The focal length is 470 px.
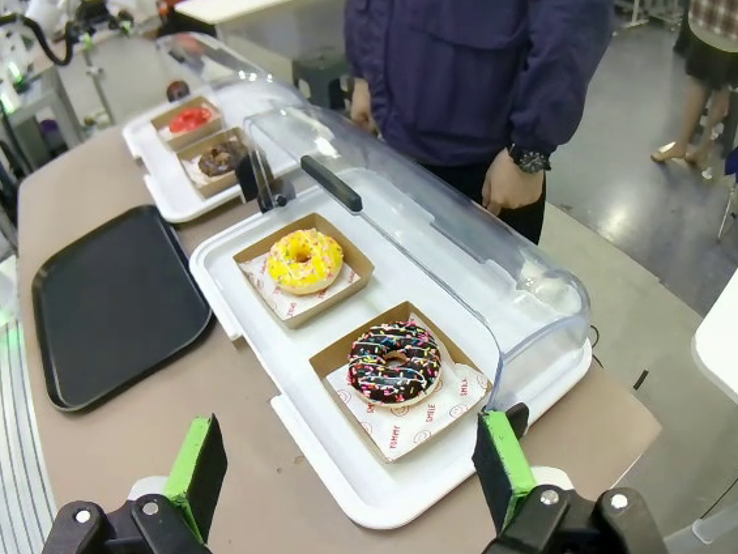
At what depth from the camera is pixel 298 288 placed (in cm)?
55.9

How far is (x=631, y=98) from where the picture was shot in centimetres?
249.1

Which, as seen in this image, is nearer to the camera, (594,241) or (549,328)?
(549,328)

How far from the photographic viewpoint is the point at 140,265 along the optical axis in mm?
654

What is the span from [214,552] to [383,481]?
17.9cm

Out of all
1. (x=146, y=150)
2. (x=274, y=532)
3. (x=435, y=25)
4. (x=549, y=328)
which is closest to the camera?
(x=549, y=328)

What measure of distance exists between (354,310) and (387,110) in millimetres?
403

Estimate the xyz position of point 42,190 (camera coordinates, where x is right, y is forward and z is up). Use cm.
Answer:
(-72.4, 85.7, 19.1)

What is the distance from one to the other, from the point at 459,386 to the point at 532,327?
155mm

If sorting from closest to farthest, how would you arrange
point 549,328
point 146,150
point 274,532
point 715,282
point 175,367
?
point 549,328 < point 274,532 < point 175,367 < point 146,150 < point 715,282

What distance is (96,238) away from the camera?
71.4cm

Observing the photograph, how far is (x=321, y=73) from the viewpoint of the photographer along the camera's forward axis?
7.971 ft

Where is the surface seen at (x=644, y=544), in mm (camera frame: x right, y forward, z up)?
(52, 68, -51)

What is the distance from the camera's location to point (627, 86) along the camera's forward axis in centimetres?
259.6

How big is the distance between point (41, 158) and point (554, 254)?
10.334ft

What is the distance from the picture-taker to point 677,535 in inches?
27.46

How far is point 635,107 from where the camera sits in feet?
7.896

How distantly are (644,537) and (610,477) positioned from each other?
0.393 m

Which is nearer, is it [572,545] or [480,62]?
[572,545]

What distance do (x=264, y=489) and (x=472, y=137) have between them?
0.588 metres

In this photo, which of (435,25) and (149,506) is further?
(435,25)

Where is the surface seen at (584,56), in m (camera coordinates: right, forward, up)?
(0.291, 0.546, 0.299)

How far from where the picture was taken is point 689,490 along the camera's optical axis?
1.028 m
